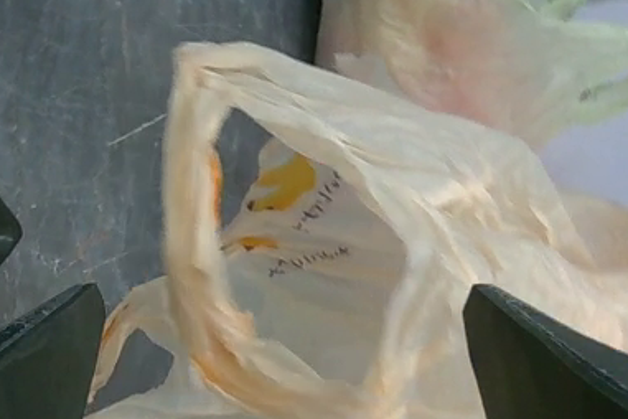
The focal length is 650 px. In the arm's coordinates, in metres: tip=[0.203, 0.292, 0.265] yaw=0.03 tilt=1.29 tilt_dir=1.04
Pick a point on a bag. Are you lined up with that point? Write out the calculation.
Bag: at (266, 367)
Where the gripper would land if it went straight down: (207, 308)
Gap right in the image ~ 0.018 m
Gap up in the image ~ -0.016 m
Image right, in the arm's axes = (cos(yaw), sin(yaw)) = (cos(0.03), sin(0.03)) = (1.000, 0.030)
Image up, in the arm's axes = (-sin(yaw), cos(yaw)) = (-0.030, 1.000)
Move = gap right * image right + gap up * image up = 0.018 * (1.000, 0.030) + (-0.016) * (-0.030, 1.000) = (0.018, -0.015) m
Target = tip + move = (0.203, 0.292) + (0.018, -0.015) = (0.221, 0.277) m
Length of the move = sqrt(0.018**2 + (-0.015)**2) = 0.023 m
Lined up (within 0.02 m)? 0.023 >= 0.02, so no
